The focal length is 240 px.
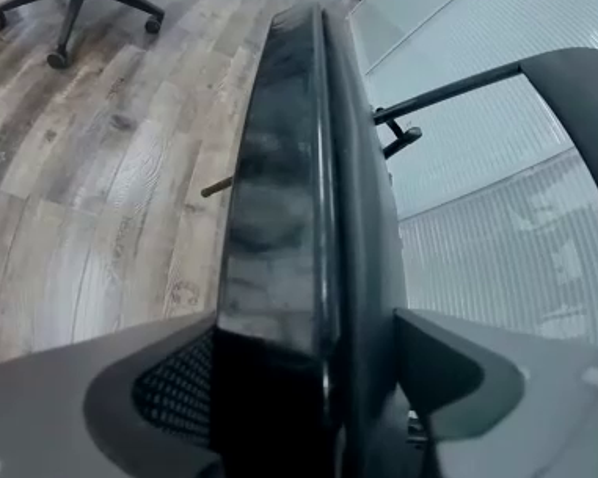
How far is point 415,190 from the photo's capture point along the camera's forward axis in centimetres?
92.6

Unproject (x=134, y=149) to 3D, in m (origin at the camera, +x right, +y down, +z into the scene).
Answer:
(-0.458, -0.229, 0.551)

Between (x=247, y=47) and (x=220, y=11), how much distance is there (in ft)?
0.94

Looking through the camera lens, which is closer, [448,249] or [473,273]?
[473,273]

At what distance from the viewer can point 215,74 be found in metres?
0.74

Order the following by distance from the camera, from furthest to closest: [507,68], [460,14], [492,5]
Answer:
[460,14]
[492,5]
[507,68]

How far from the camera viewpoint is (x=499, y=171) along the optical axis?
61.0cm

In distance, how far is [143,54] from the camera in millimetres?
590

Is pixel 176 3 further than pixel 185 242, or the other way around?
pixel 176 3

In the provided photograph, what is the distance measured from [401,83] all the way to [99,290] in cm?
151.2

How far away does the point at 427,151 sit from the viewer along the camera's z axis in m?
0.88

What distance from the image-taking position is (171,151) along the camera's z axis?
611 mm

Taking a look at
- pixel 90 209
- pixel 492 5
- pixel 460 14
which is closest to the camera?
pixel 90 209

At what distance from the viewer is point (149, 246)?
54.0 cm

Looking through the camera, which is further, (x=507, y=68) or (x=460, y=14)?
(x=460, y=14)

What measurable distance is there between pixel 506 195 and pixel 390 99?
2.776ft

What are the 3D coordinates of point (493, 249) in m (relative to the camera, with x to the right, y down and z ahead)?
(0.611, 0.057, 0.627)

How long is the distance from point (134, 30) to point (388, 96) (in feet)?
4.16

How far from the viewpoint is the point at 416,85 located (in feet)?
3.11

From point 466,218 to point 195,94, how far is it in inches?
40.76

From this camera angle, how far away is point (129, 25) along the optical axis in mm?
562

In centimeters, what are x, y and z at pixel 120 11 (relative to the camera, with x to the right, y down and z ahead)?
(-73.0, -84.4, 53.8)

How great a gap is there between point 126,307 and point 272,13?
160.5cm
